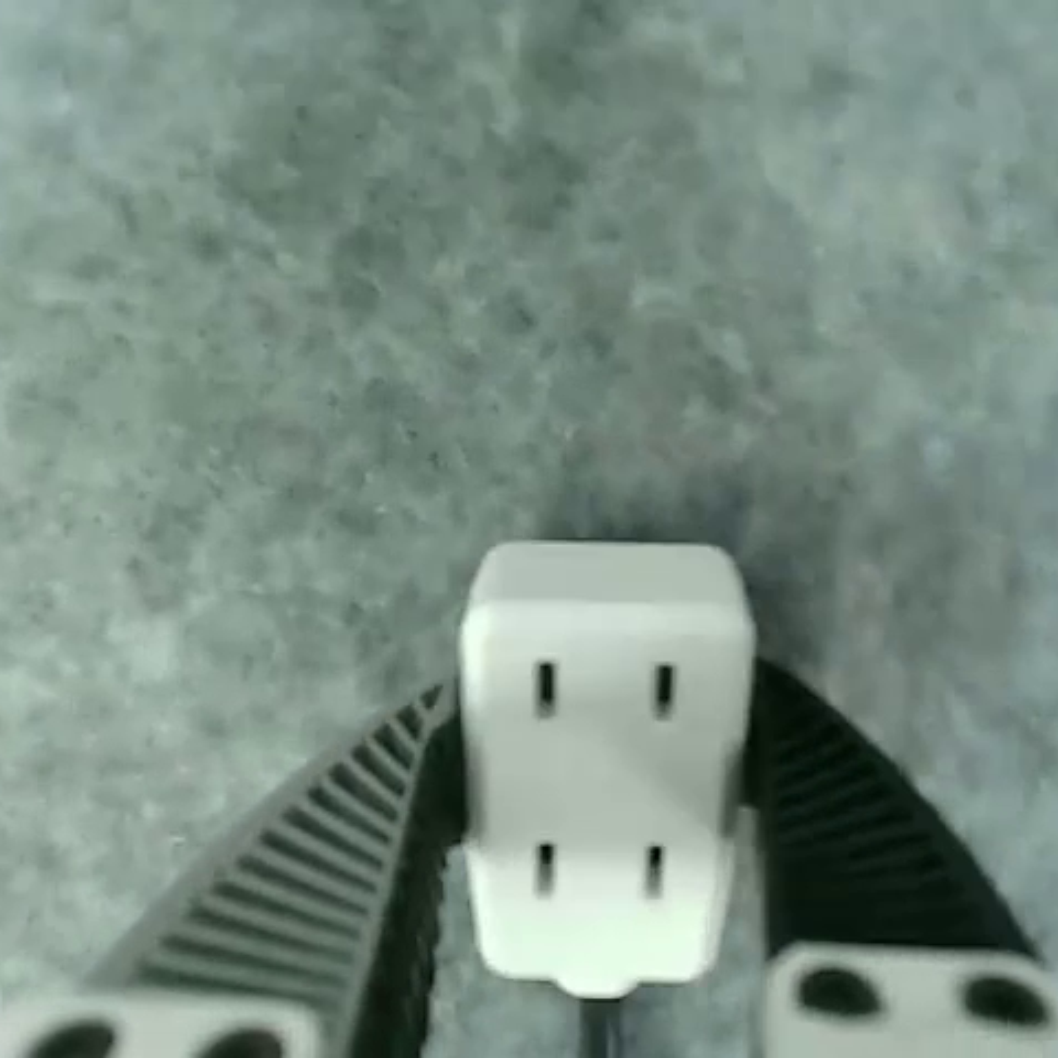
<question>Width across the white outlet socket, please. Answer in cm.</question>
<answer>2.7</answer>
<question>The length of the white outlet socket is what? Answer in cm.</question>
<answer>4.9</answer>
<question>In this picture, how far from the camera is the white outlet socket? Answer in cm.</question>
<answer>9.9</answer>
